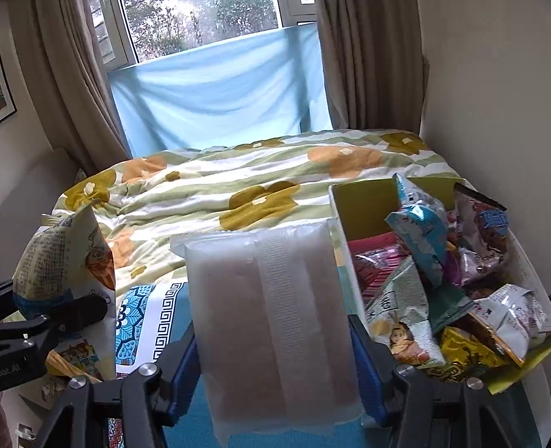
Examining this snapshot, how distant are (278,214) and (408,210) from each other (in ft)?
1.72

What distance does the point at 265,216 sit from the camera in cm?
76.4

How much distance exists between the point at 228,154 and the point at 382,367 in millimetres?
1141

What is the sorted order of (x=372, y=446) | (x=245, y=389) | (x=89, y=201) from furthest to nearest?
(x=89, y=201) > (x=372, y=446) > (x=245, y=389)

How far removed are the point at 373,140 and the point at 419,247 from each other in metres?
0.93

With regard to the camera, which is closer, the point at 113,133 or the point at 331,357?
the point at 331,357

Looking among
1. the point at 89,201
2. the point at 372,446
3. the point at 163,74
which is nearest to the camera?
the point at 372,446

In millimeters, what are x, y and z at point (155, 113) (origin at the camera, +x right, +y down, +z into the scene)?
(-696, -671, 1280)

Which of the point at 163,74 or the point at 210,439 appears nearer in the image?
the point at 210,439

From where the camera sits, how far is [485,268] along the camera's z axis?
7.98 inches

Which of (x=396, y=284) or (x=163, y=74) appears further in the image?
(x=163, y=74)

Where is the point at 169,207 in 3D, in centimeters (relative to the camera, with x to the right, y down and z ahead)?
(-40.1, -6.9, 90.8)

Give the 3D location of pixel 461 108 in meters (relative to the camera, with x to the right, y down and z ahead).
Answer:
(0.797, -0.529, 0.798)

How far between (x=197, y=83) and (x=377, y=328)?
4.697 feet

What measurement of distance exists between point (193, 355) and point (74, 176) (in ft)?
5.40

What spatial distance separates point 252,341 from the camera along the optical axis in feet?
0.26

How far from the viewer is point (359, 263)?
11.92 inches

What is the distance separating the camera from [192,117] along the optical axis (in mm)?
1324

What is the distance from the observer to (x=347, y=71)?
1058 millimetres

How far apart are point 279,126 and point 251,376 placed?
4.865ft

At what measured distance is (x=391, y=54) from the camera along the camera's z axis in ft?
3.28

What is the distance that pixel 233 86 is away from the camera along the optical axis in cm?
124.4

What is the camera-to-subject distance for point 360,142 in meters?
1.03
